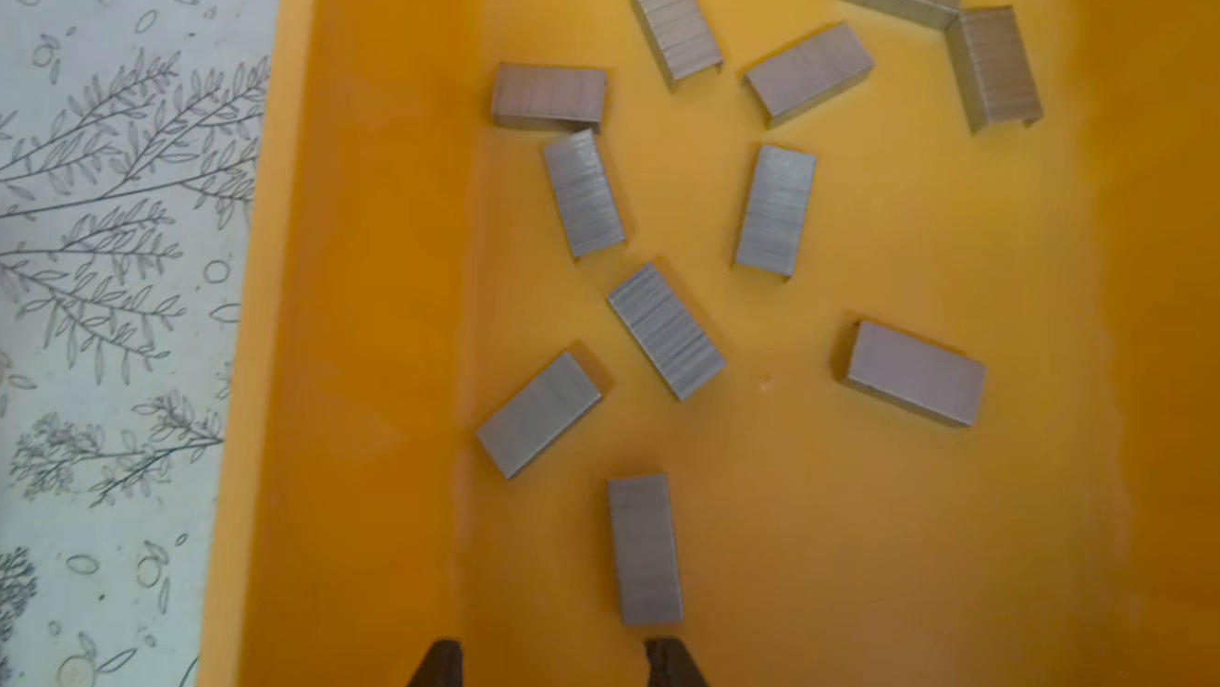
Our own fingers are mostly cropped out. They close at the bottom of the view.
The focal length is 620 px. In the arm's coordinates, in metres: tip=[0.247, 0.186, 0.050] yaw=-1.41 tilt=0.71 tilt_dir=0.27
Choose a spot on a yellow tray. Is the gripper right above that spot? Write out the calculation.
Yellow tray: pixel (352, 168)
Going straight down, the gripper lands at: (567, 624)
Gap right in the image ≈ -0.030 m
Gap up in the image ≈ 0.073 m
Image right, in the arm's axes = (cos(yaw), sin(yaw)) = (cos(-1.41), sin(-1.41)) = (0.160, -0.987)
Image up, in the arm's axes = (-sin(yaw), cos(yaw)) = (0.987, 0.160)
Move = gap right × image right + gap up × image up = -0.030 × (0.160, -0.987) + 0.073 × (0.987, 0.160) = (0.067, 0.041) m
New position = tip + move = (0.247, 0.186) + (0.067, 0.041) = (0.314, 0.227) m
Distance to move = √(0.067² + 0.041²) = 0.079 m
Lined up (within 0.02 m)? 0.079 ≥ 0.02, so no
